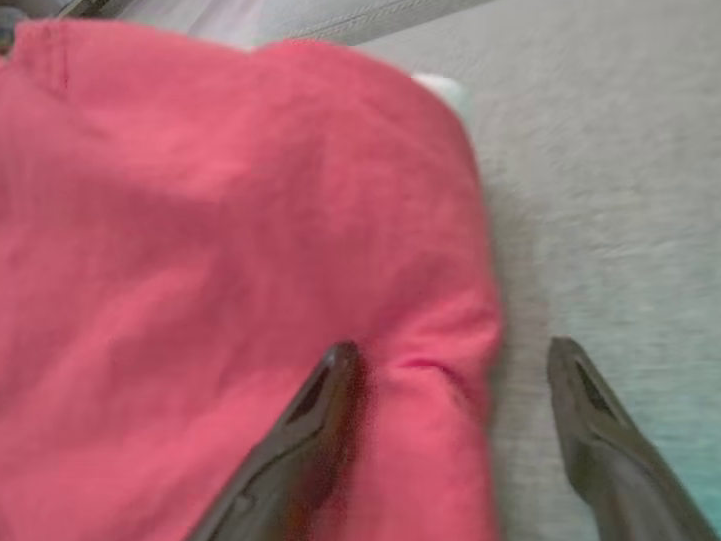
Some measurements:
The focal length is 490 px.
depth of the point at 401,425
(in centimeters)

Estimated at 9.3 centimeters.

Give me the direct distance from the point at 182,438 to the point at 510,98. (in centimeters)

13.8 centimeters

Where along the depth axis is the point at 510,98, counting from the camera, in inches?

6.4 inches from the camera.

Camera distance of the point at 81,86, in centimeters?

The depth is 12.7 centimeters.

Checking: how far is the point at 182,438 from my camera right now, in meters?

Approximately 0.102 meters.

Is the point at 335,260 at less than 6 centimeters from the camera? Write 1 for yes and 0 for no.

0

